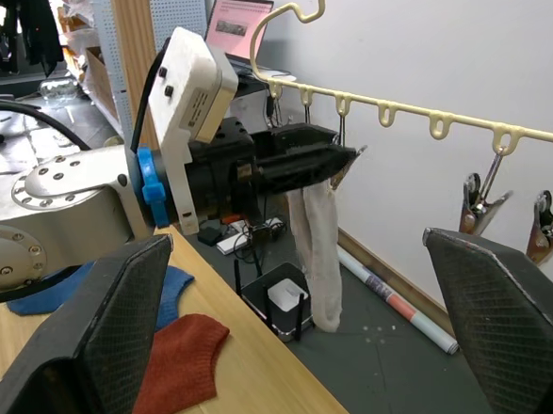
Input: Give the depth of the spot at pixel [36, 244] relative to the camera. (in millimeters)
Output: 180 mm
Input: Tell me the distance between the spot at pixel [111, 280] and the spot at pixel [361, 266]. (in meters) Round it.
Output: 1.30 m
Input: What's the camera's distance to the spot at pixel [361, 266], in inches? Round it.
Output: 52 in
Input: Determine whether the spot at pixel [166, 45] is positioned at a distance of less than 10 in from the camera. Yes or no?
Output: Yes
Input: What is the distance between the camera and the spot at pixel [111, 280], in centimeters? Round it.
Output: 7 cm
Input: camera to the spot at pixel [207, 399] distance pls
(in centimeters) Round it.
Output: 33 cm
